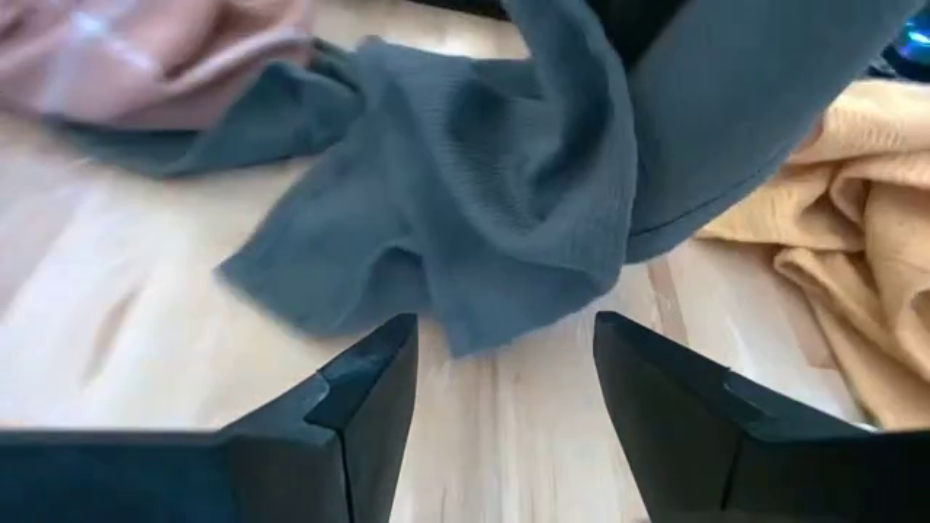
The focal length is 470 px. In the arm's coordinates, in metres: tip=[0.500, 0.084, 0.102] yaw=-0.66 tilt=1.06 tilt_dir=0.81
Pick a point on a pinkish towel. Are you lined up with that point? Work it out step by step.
Pinkish towel: at (134, 64)
Spot straight below the gripper: (441, 472)
Offset right in the image: about -0.165 m
Offset up in the image: about 0.164 m
Image right, in the arm's axes = (cos(yaw), sin(yaw)) = (cos(-0.66), sin(-0.66)) = (0.790, -0.613)
Image up, in the arm's axes = (-sin(yaw), cos(yaw)) = (0.613, 0.790)
Move = offset right * image right + offset up * image up = -0.165 * (0.790, -0.613) + 0.164 * (0.613, 0.790) = (-0.030, 0.231) m
Target = tip + move = (0.500, 0.084) + (-0.030, 0.231) = (0.470, 0.315) m
Distance to move = sqrt((-0.030)^2 + 0.231^2) = 0.233 m
Lined up (within 0.02 m)? 0.233 >= 0.02, so no
